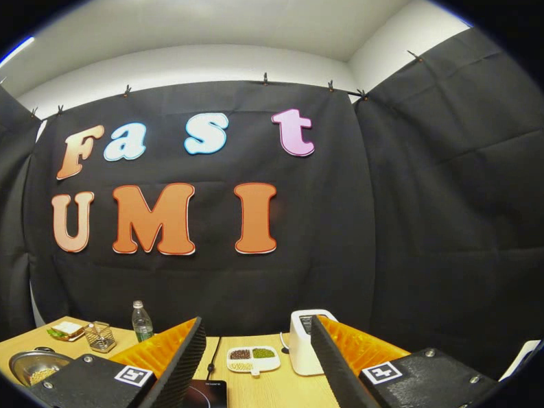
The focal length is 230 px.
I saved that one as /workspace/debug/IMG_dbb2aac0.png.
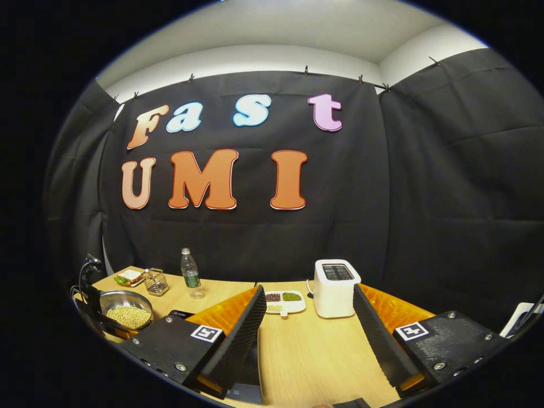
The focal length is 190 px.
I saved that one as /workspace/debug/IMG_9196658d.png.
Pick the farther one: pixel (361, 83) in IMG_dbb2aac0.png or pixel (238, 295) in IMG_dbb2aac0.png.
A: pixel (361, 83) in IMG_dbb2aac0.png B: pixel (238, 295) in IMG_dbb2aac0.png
A

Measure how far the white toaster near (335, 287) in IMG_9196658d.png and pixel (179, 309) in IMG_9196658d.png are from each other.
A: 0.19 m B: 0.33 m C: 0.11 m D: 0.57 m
D

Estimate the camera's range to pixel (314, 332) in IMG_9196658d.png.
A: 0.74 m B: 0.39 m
B

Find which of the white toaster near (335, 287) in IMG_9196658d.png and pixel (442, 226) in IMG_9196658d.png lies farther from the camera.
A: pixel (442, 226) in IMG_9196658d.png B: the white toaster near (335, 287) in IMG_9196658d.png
A

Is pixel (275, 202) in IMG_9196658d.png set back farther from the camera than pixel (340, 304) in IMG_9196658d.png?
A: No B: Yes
B

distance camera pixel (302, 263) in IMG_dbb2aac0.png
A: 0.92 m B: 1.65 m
A

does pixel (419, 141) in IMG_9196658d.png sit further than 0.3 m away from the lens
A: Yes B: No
A

